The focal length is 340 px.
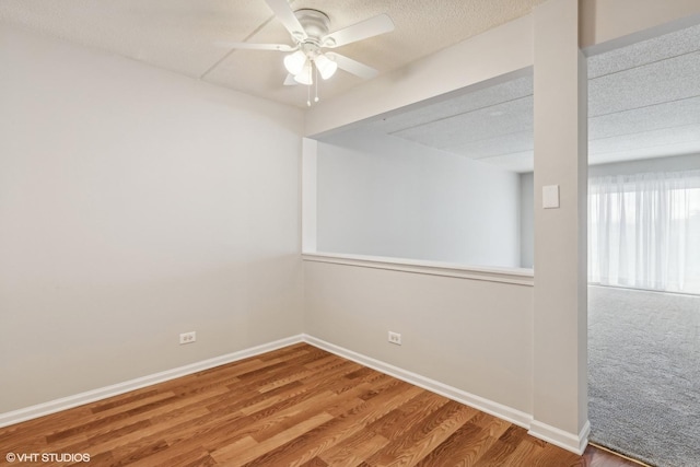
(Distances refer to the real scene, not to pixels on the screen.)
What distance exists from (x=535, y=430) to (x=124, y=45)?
3627mm

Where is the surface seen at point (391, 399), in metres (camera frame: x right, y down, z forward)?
(0.29, 1.18, 2.44)

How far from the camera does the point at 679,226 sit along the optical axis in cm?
613

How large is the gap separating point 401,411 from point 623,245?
670 cm

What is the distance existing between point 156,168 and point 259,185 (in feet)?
2.92

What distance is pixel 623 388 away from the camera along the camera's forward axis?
2547 millimetres

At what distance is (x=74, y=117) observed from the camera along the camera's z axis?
2357 millimetres

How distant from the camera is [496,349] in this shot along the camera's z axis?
2.26 meters

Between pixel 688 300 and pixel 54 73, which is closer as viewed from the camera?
pixel 54 73

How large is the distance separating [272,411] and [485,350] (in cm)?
147

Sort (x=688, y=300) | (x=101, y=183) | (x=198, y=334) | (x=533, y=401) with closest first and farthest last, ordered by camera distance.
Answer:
1. (x=533, y=401)
2. (x=101, y=183)
3. (x=198, y=334)
4. (x=688, y=300)

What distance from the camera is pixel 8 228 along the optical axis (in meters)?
2.13

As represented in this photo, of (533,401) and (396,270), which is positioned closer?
(533,401)

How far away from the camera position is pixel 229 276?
10.2 ft

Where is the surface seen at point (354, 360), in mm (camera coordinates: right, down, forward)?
(45, 1163, 3156)

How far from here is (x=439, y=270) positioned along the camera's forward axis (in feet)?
8.37

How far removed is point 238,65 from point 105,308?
2062 mm

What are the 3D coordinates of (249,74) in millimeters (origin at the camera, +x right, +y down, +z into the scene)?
(-821, -1301, 2824)

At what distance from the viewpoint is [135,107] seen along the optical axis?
2600 mm

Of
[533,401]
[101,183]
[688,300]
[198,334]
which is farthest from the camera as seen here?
[688,300]

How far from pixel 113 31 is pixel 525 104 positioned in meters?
3.47

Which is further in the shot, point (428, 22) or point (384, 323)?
point (384, 323)

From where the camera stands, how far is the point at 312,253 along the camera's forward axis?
141 inches
